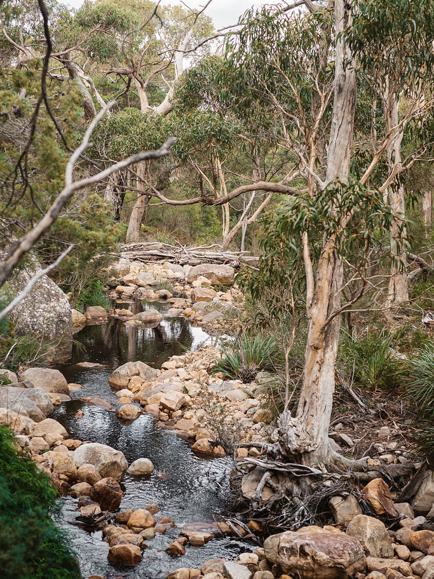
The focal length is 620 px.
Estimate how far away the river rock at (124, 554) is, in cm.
498.8
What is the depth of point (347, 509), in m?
5.68
